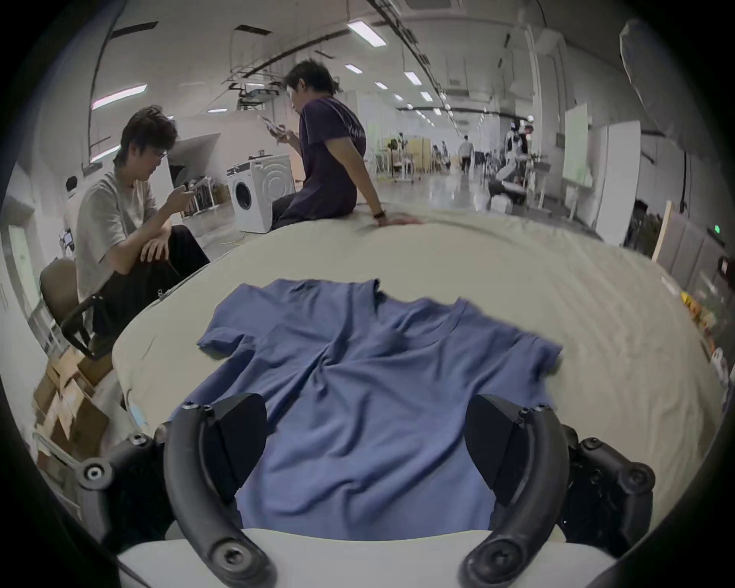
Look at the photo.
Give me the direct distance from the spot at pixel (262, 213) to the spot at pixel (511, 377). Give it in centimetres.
240.8 centimetres
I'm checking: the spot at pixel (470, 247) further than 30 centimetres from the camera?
yep
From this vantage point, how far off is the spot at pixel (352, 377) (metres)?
0.236 metres
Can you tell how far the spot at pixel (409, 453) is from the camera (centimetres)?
16.6 centimetres
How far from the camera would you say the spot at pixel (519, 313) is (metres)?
0.306 metres
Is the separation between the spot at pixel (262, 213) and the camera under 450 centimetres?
yep
